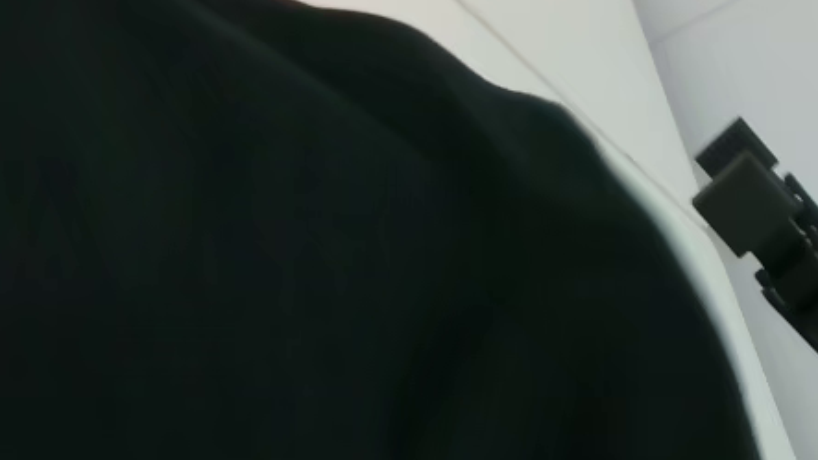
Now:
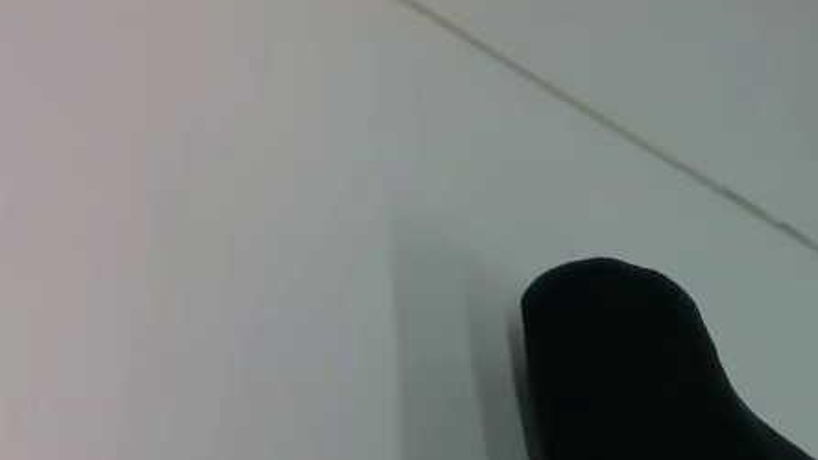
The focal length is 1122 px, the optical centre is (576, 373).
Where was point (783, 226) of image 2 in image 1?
out of view
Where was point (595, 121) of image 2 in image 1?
out of view
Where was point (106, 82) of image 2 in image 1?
out of view
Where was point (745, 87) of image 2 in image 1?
out of view
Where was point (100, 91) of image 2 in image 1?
out of view
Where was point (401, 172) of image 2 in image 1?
out of view
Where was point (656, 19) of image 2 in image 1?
out of view
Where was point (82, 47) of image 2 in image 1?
out of view
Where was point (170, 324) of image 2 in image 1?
out of view
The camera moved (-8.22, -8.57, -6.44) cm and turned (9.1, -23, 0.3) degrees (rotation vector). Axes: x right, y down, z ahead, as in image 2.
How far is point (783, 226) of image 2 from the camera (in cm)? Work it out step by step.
Same point in image 1: out of view, so can't triangulate
Depth by eye ~ 39.4 cm
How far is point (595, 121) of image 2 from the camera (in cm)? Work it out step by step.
Same point in image 1: out of view, so can't triangulate
Depth by eye ~ 33.4 cm
